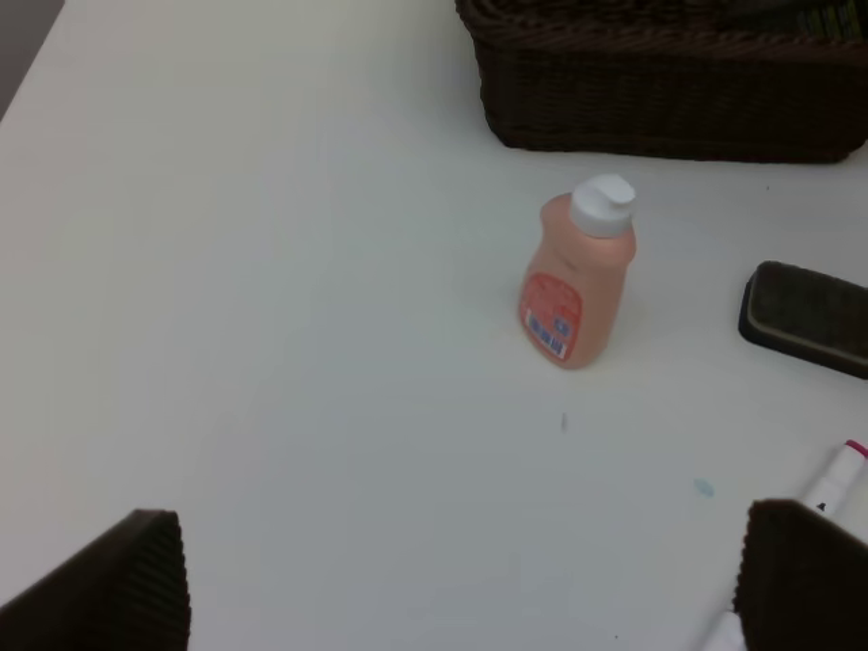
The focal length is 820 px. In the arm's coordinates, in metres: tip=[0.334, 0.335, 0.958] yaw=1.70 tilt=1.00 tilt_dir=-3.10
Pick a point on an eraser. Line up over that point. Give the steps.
Eraser: at (807, 316)
Spot straight below the gripper: below the image
Gap right in the image ≈ 0.228 m
Gap up in the image ≈ 0.211 m
Image right, in the arm's axes = (cos(yaw), sin(yaw)) = (cos(1.70), sin(1.70)) = (-0.129, 0.992)
Image up, in the arm's axes = (-sin(yaw), cos(yaw)) = (-0.992, -0.129)
Move = gap right * image right + gap up * image up = 0.228 * (-0.129, 0.992) + 0.211 * (-0.992, -0.129) = (-0.239, 0.199) m
Goal = tip + move = (0.334, 0.335) + (-0.239, 0.199) = (0.095, 0.534) m
Length of the move = sqrt((-0.239)^2 + 0.199^2) = 0.311 m
Lined up before the move (within 0.02 m)? 0.311 >= 0.02, so no
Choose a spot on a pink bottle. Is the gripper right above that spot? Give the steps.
Pink bottle: at (575, 284)
Spot straight below the gripper: below the image
Gap right in the image ≈ 0.086 m
Gap up in the image ≈ 0.187 m
Image right, in the arm's axes = (cos(yaw), sin(yaw)) = (cos(1.70), sin(1.70)) = (-0.129, 0.992)
Image up, in the arm's axes = (-sin(yaw), cos(yaw)) = (-0.992, -0.129)
Move = gap right * image right + gap up * image up = 0.086 * (-0.129, 0.992) + 0.187 * (-0.992, -0.129) = (-0.197, 0.061) m
Goal = tip + move = (0.334, 0.335) + (-0.197, 0.061) = (0.137, 0.396) m
Length of the move = sqrt((-0.197)^2 + 0.061^2) = 0.206 m
Lined up (within 0.02 m)? 0.206 >= 0.02, so no
